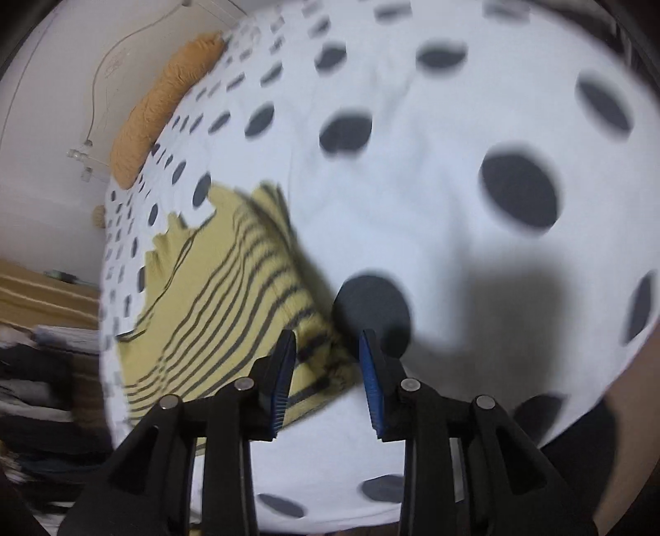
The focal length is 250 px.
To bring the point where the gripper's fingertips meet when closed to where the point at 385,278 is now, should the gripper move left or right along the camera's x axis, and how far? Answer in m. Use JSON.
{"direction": "right", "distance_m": 0.038}

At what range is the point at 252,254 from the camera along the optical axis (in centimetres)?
21.0

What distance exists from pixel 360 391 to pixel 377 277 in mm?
84

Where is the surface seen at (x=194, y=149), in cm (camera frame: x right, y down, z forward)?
(-29.1, -26.7, 45.5)

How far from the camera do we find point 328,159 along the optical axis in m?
0.228

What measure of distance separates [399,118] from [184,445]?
26.1 cm

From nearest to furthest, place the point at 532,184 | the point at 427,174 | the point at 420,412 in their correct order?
1. the point at 420,412
2. the point at 532,184
3. the point at 427,174

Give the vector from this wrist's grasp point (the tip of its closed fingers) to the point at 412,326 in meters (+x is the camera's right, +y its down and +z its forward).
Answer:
(0.053, -0.001, 0.024)

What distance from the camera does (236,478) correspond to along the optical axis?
0.040 m

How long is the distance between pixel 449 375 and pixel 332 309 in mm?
96

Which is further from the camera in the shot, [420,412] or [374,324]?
[374,324]

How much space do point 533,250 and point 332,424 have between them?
19.1 centimetres

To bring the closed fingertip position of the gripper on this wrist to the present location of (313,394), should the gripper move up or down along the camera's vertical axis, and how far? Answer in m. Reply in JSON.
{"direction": "down", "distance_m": 0.045}

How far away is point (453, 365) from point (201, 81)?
3.914 ft

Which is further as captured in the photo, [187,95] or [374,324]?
[187,95]

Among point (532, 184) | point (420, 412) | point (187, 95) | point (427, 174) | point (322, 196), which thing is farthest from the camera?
point (187, 95)

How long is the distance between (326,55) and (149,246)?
523mm

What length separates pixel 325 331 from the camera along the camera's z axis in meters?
0.163

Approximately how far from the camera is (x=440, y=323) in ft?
0.475

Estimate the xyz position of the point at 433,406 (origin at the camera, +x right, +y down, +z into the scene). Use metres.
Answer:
(0.032, 0.041, 0.065)

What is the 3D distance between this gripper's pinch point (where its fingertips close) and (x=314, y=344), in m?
0.034

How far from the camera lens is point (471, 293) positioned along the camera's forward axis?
138 millimetres

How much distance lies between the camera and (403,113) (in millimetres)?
193

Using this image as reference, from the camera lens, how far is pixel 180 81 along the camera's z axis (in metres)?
0.714

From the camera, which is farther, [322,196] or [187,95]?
[187,95]

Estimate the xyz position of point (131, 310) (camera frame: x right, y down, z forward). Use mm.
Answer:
(-489, 98, 487)

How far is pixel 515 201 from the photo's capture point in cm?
13.0
